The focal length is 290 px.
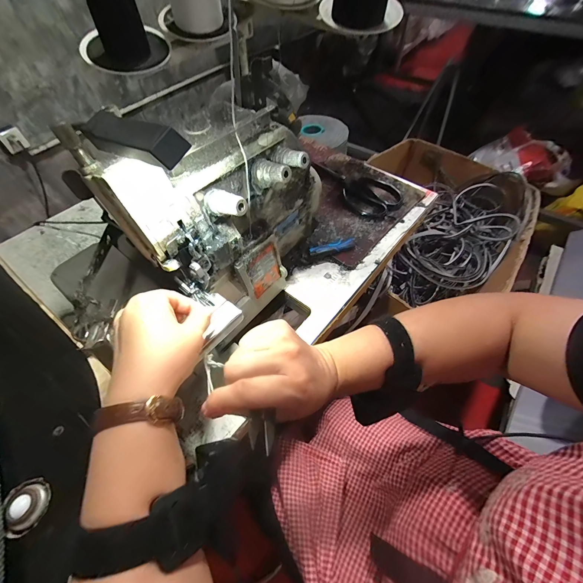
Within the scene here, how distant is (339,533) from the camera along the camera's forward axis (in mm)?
428

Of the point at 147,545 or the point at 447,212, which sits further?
the point at 447,212

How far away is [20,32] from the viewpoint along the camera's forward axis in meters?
1.174

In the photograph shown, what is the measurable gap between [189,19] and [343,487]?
0.796 m

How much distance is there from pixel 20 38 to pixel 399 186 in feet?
5.524

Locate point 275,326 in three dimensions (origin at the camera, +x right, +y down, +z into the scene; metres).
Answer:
(-0.014, 0.030, 0.250)

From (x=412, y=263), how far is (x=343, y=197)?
1.222 ft

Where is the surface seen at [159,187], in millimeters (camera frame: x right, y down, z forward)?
(-113, -89, 247)

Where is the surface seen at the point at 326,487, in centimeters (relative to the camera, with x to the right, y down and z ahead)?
(5.9, 32.6, 48.1)

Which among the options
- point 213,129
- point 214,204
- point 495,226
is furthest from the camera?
point 495,226

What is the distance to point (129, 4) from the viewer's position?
38.2cm

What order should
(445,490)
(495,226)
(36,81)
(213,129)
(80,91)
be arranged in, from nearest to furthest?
(213,129)
(445,490)
(495,226)
(36,81)
(80,91)

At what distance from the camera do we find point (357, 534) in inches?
16.88

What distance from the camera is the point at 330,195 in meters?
0.582

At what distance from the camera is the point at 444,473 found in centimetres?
39.0

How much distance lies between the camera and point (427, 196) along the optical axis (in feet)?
1.921

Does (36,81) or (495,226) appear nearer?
(495,226)

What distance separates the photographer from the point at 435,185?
95.3cm

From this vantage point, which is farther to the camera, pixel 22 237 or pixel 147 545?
pixel 22 237

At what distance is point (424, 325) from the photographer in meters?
0.276

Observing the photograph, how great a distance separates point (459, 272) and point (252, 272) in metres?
0.652

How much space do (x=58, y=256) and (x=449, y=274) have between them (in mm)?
867

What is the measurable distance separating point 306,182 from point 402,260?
1.812ft
